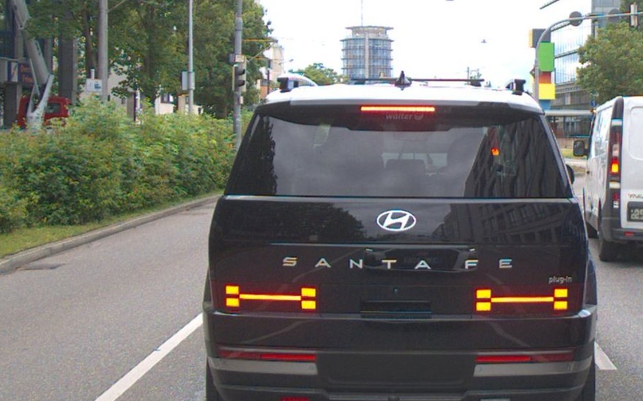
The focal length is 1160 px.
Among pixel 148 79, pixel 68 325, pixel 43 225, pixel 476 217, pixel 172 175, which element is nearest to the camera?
pixel 476 217

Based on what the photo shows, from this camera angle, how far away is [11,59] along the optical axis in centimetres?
4658

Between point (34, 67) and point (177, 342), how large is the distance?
36.7m

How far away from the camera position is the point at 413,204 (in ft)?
16.1

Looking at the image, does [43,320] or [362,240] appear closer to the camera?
[362,240]

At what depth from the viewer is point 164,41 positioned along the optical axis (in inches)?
1998

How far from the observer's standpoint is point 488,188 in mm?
4901

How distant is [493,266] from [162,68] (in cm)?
4795

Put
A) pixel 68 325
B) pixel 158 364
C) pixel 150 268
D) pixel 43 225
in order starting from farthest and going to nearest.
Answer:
pixel 43 225 > pixel 150 268 > pixel 68 325 > pixel 158 364

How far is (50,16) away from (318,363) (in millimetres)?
39217

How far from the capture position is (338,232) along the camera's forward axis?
196 inches

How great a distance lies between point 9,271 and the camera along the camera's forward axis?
14101 millimetres

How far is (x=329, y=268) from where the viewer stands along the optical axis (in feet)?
16.2

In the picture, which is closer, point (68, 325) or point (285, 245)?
point (285, 245)

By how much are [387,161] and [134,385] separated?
200 cm

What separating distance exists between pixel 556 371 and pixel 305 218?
4.05 feet

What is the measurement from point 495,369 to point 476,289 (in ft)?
1.07

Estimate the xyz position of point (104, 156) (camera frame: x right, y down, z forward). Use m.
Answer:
(-3.34, -0.66, 18.45)

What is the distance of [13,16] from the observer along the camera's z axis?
1849 inches

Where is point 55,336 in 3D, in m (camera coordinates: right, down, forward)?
(-2.01, 0.98, 9.22)

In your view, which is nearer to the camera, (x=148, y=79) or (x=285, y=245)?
(x=285, y=245)

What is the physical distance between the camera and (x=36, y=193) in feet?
57.8

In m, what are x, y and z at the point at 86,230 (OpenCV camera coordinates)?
(-3.44, 0.40, 17.67)
